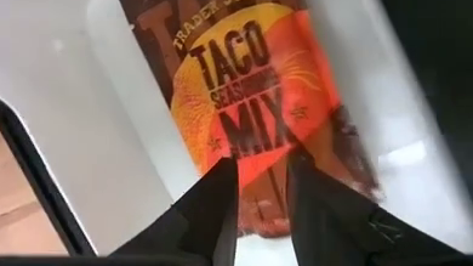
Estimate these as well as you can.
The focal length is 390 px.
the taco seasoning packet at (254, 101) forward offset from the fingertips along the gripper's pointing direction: 2.6 in
